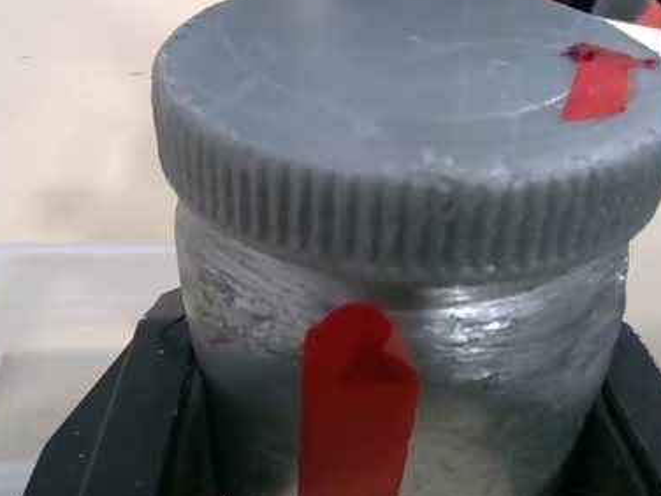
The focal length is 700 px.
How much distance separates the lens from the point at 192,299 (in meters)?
0.07

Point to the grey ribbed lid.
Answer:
(415,95)

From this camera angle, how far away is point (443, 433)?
61 millimetres

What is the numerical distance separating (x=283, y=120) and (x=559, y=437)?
0.04 meters

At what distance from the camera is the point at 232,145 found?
0.177ft

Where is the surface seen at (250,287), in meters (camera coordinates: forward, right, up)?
(0.060, -0.007, -0.003)

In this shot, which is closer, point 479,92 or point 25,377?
point 479,92

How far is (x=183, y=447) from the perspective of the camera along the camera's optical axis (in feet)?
0.21

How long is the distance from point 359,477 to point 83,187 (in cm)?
34.0

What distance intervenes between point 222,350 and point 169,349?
1.0cm

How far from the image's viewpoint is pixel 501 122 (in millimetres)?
57

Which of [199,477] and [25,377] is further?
[25,377]

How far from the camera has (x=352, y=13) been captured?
2.92 inches

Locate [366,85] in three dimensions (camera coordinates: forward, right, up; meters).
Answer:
(0.061, 0.003, 0.014)

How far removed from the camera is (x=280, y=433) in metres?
0.07

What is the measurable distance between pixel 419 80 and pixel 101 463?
4.4cm

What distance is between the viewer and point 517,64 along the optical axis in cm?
6.5
